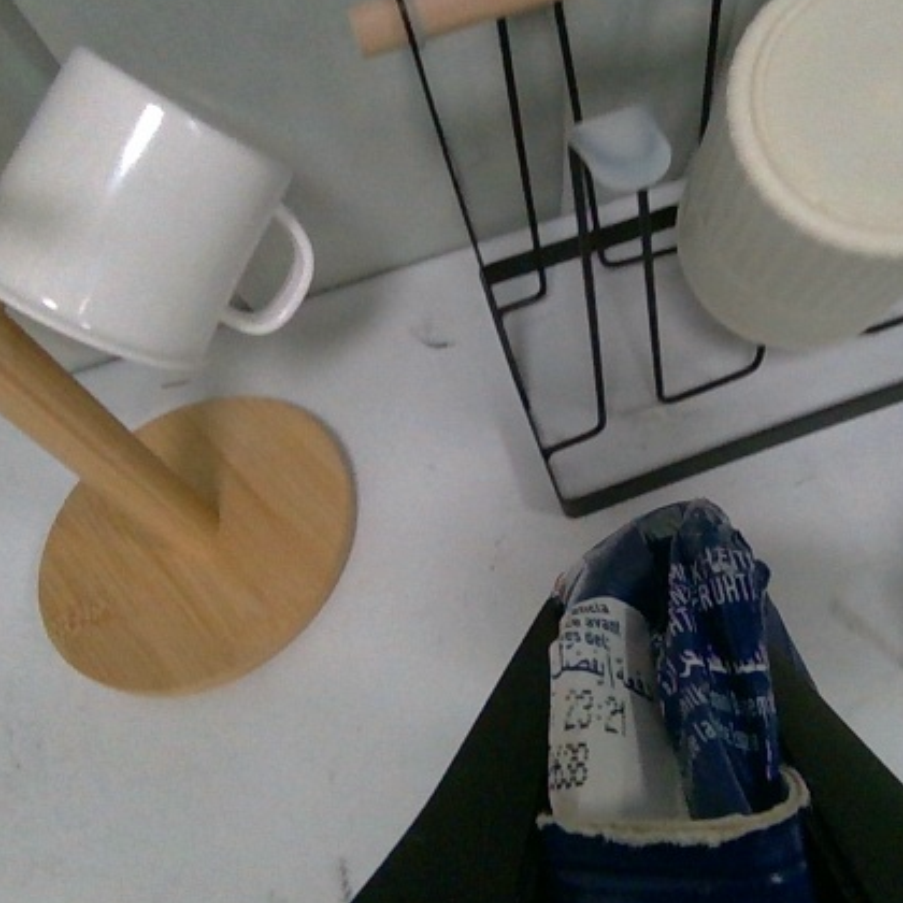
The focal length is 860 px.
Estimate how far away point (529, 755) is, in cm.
7.2
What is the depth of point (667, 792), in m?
0.066
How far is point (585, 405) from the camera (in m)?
0.349
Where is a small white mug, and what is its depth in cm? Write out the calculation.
Pixel: (127, 209)
Endpoints: (11, 156), (288, 321)
Size in the image = √((288 - 11)² + (321 - 156)²) = 322 px
Physical size ≈ 9.0 cm
Depth = focal length · physical size / size in the image = 860 · 9.0 / 322 = 24.0 cm
